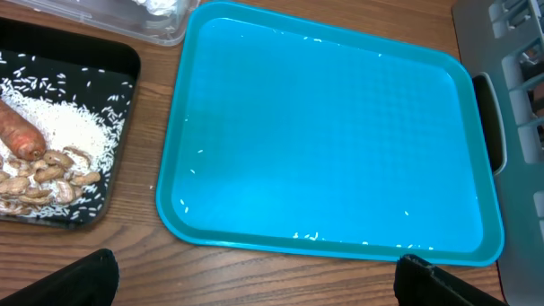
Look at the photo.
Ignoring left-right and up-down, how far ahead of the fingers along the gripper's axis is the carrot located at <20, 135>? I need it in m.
roughly 0.168 m
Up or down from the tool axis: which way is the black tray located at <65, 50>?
up
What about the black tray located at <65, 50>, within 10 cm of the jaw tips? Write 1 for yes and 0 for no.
0
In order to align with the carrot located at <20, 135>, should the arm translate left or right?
left
